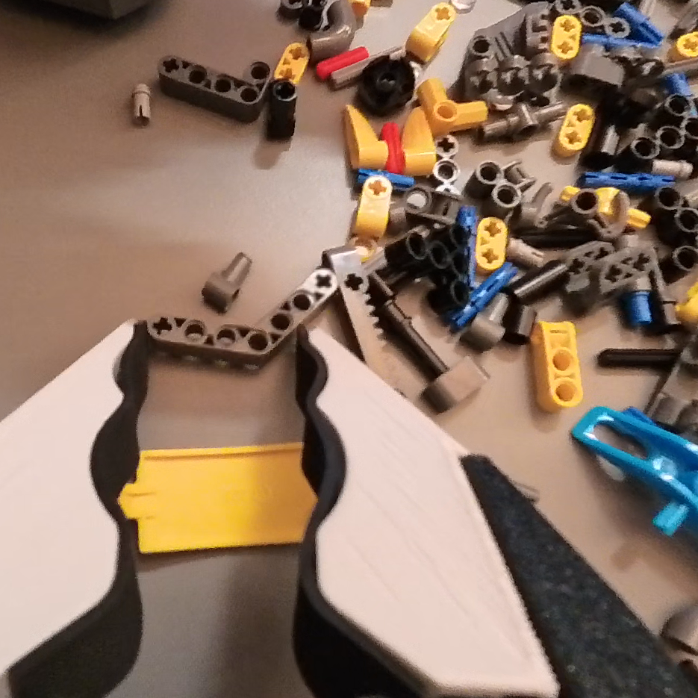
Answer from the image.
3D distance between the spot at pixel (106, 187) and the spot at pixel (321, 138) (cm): 6.4
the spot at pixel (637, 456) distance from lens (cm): 16.9
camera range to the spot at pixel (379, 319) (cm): 16.4
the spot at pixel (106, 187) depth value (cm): 16.3
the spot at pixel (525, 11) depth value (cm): 20.5
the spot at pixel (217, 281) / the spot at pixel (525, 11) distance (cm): 13.1
